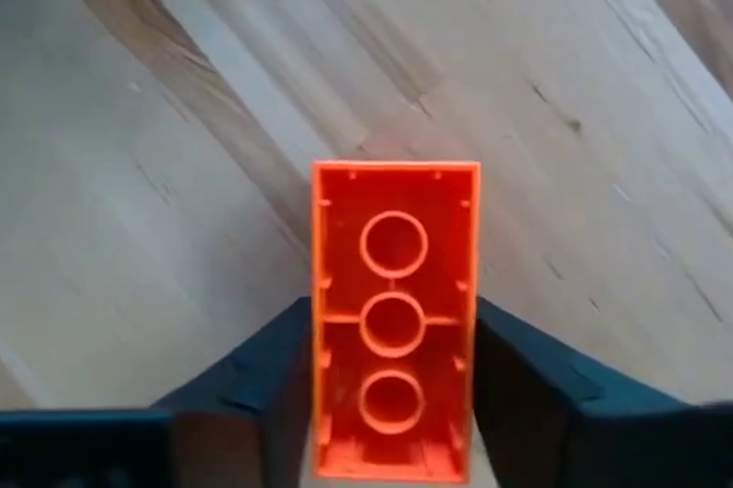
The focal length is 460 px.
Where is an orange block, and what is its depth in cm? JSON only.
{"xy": [397, 208], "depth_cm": 8.8}
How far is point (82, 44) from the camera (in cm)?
11.2
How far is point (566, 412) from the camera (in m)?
0.062
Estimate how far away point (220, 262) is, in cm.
11.4
